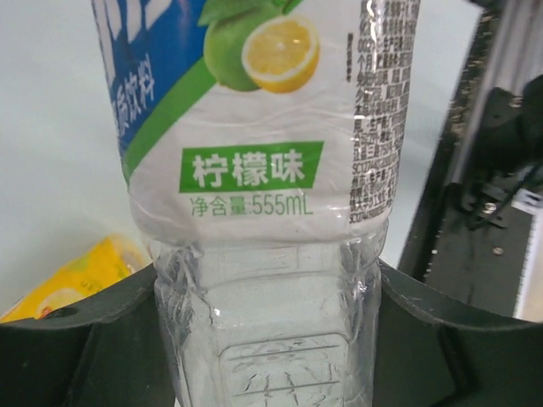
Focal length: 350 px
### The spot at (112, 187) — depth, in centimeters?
38.9 cm

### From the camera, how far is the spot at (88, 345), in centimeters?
6.2 cm

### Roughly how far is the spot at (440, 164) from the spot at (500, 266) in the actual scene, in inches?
5.8 in

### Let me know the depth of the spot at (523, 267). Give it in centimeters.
42.8 cm

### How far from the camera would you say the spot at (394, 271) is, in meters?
0.106 m

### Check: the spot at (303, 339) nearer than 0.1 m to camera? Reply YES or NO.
YES

